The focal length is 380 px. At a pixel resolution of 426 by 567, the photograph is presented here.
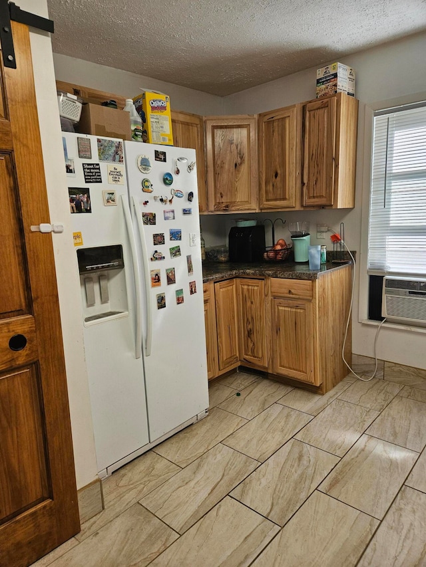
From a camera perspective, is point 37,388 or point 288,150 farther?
point 288,150

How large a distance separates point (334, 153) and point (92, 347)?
83.2 inches

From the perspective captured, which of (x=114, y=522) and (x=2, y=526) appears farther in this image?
(x=114, y=522)

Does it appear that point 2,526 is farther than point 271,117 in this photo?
No

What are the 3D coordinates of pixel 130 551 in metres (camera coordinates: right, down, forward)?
(-0.34, 1.12, 1.60)

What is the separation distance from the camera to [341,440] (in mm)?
2283

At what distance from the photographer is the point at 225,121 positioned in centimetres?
311

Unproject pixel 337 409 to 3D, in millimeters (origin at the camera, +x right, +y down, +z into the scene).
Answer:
(861, 868, 2641)

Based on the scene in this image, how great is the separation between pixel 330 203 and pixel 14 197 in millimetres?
2140

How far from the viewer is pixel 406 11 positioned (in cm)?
222

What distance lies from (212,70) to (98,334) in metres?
2.29

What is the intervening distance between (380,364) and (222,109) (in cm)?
275

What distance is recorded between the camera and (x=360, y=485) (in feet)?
6.26

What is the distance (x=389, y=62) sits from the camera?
2.71 metres

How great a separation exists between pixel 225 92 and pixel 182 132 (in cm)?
95

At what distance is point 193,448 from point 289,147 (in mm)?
2265

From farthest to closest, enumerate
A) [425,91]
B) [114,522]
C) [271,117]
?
1. [271,117]
2. [425,91]
3. [114,522]

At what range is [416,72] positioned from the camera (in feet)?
8.54

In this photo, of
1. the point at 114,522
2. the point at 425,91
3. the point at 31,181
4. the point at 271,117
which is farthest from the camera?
the point at 271,117

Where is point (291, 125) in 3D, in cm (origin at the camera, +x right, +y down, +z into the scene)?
(60, -121, 293)

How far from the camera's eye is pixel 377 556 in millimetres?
1523

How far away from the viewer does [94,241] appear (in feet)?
6.08

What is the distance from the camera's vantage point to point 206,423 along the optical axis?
255 centimetres
